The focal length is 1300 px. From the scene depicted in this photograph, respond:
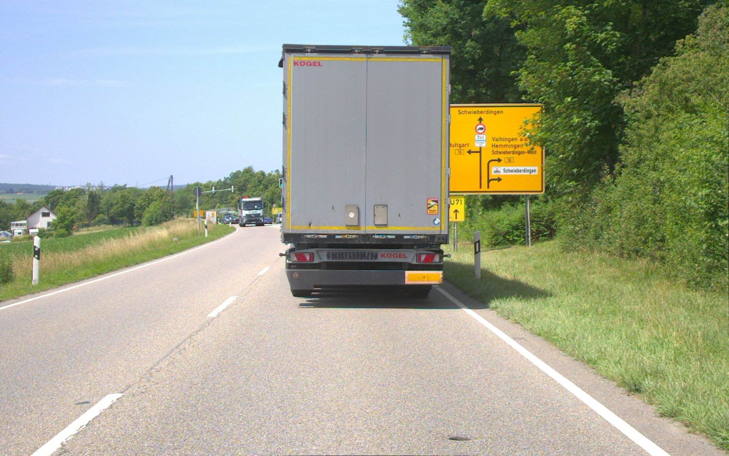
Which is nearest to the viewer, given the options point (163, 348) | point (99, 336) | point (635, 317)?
point (163, 348)

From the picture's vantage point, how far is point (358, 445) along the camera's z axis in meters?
8.54

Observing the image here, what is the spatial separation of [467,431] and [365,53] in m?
10.6

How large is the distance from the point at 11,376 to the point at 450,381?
416 centimetres

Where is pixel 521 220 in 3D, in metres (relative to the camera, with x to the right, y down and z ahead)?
(5.63, -0.09, 46.03)

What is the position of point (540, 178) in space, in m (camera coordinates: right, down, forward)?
(6.02, -1.50, 43.82)

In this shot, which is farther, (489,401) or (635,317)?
(635,317)

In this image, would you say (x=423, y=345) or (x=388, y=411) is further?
(x=423, y=345)

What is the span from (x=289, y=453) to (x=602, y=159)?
2775 cm

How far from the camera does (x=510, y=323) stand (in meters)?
17.8

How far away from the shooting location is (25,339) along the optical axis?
52.4 ft

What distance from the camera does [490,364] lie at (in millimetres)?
13072

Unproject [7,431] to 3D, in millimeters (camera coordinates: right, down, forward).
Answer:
(-2453, 1429, 8997)

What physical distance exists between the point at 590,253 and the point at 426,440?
2705cm

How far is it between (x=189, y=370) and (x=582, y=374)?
3.75 meters

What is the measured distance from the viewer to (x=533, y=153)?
4381 cm

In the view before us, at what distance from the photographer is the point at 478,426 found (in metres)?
9.33

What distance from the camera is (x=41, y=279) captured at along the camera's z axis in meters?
29.9

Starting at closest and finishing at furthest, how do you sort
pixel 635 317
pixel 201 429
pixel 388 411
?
pixel 201 429 < pixel 388 411 < pixel 635 317

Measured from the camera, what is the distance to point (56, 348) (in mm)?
14919

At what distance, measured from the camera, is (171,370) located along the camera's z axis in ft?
40.5

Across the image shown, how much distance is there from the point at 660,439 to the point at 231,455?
2.97 metres
